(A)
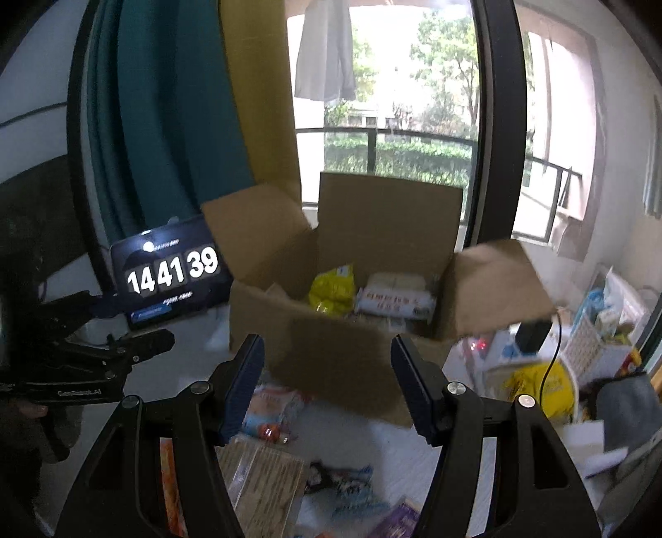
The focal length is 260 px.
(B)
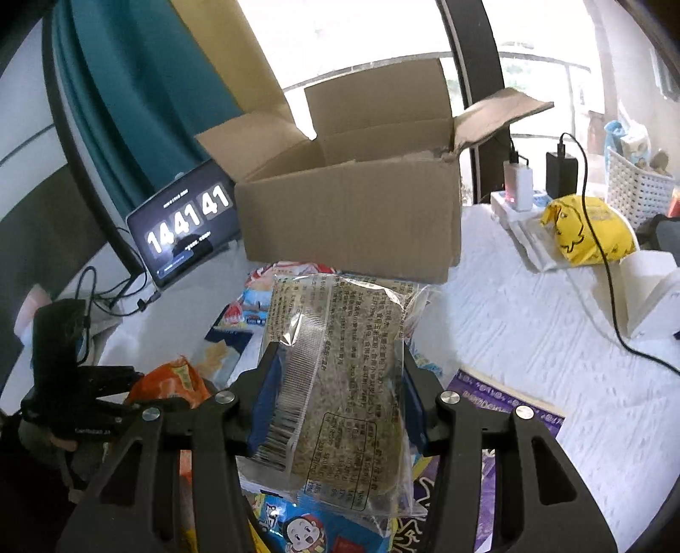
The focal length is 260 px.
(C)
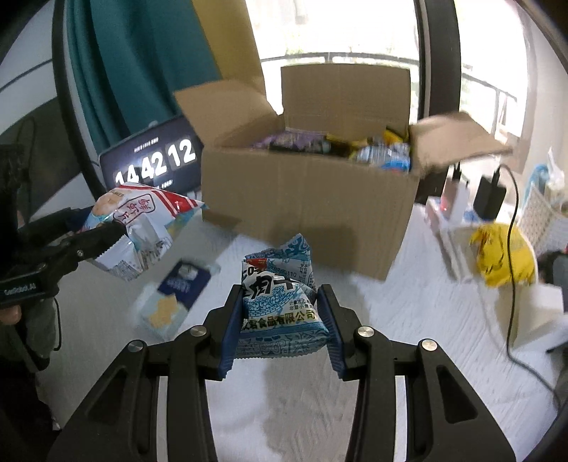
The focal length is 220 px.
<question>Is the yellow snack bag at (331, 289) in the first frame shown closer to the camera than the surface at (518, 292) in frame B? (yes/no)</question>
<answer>no</answer>
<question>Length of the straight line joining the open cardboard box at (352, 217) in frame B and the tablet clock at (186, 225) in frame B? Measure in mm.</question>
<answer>about 364 mm</answer>
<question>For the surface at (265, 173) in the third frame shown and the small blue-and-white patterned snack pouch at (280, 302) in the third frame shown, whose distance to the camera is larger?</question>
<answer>the surface at (265, 173) in the third frame shown</answer>
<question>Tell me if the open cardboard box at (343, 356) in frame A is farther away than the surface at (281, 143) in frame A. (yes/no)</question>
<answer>no</answer>
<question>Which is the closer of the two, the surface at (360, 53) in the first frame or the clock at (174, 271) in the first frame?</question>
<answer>the clock at (174, 271) in the first frame</answer>
